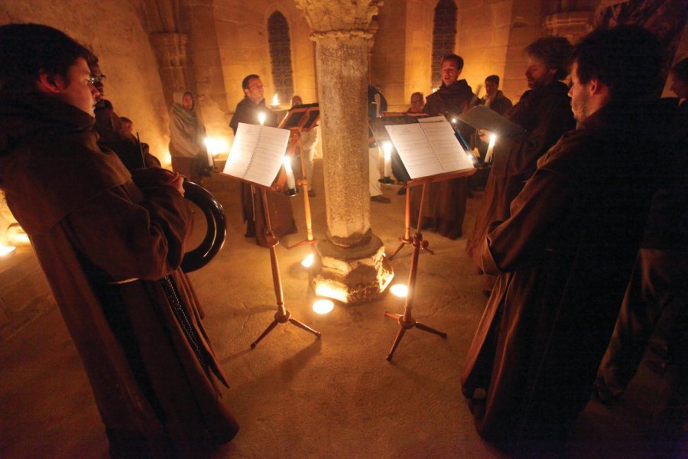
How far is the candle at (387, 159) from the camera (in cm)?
235.5
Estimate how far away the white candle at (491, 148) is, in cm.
255.5
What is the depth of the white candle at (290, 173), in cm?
253.6
